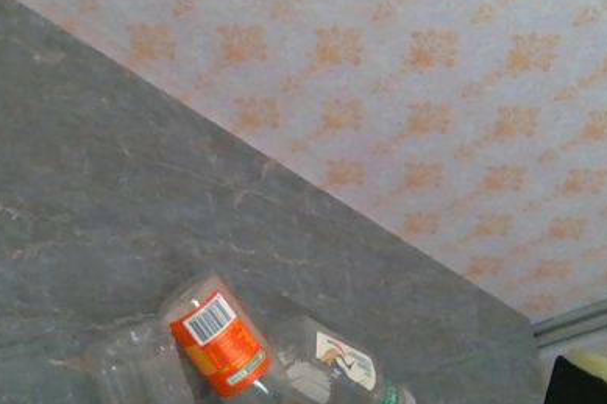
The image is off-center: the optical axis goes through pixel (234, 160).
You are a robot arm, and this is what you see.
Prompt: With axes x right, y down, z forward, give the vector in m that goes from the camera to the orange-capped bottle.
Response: (-0.016, 0.128, 0.471)

